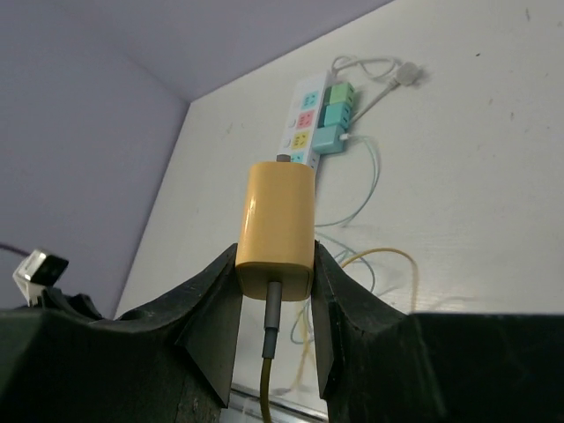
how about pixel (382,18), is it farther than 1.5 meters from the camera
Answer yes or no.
No
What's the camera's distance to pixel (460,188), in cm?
42 centimeters from the camera.
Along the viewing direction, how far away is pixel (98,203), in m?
Around 0.84 meters.
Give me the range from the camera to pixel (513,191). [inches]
The camera is 15 inches from pixel (513,191).
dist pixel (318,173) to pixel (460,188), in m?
About 0.23 meters, straight-line.
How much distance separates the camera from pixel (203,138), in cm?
Roughly 92 centimeters.
